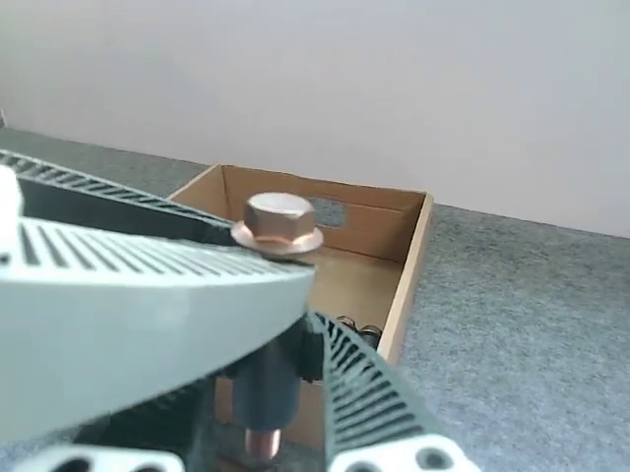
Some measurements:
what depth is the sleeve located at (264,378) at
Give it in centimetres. 10.6
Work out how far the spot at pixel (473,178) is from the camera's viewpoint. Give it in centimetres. 42.0
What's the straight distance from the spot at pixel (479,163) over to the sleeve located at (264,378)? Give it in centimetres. 35.8
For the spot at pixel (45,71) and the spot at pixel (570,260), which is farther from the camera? spot at pixel (45,71)
